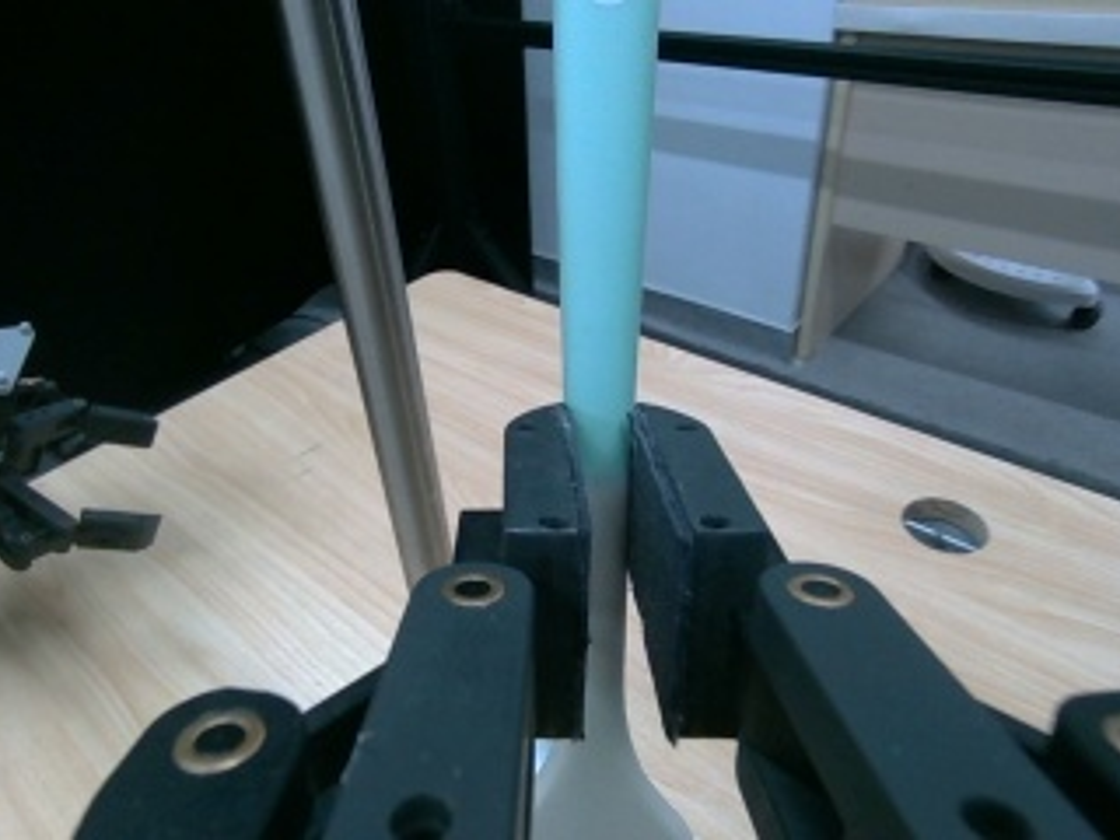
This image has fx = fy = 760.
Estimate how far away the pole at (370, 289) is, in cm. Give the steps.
Real span ≈ 1.8 cm
Opposite edges: (339, 295), (405, 283)
Apparent span = √((405 − 339)² + (295 − 283)²) = 67 px
Distance from the camera = focal length × real span ÷ apparent span = 760 × 1.8 ÷ 67 = 20.4 cm
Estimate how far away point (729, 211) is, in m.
1.627
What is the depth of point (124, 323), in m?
1.548
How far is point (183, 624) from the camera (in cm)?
45.6
